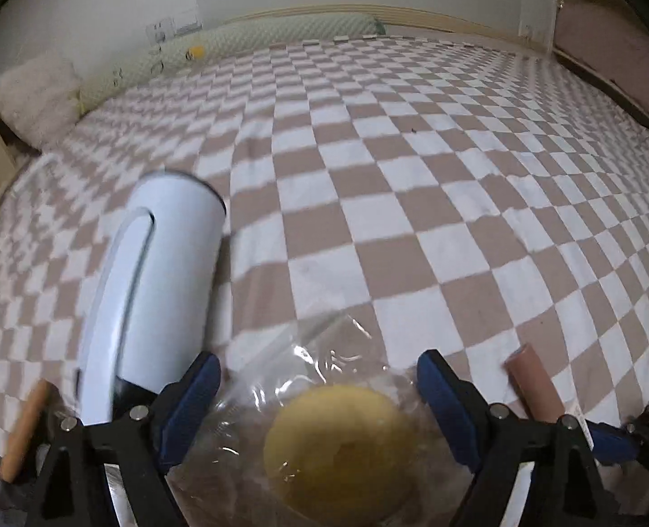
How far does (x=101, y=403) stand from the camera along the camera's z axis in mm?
69

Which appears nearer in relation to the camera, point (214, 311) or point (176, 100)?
point (214, 311)

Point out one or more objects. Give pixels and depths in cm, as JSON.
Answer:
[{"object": "white cylindrical bottle", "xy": [161, 286], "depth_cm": 10.6}]

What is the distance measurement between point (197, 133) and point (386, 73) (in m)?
0.294

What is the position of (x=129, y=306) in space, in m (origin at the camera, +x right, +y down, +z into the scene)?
(-0.081, 0.017, 0.093)

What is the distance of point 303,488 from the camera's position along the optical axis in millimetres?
76

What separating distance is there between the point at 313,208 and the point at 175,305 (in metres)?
0.108

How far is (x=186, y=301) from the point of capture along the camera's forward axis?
0.116 metres

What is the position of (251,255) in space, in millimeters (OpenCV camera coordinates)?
(-44, -5, 163)

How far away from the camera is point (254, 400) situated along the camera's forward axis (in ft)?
0.374

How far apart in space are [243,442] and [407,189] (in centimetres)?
18.5

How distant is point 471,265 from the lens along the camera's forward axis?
14.7cm

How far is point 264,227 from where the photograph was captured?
0.572 ft

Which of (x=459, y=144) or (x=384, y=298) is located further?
(x=459, y=144)

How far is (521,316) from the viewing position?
4.97 inches

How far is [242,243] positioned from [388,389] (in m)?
0.119

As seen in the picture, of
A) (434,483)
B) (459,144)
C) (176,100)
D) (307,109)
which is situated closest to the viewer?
(434,483)

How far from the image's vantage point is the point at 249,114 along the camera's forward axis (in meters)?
0.281
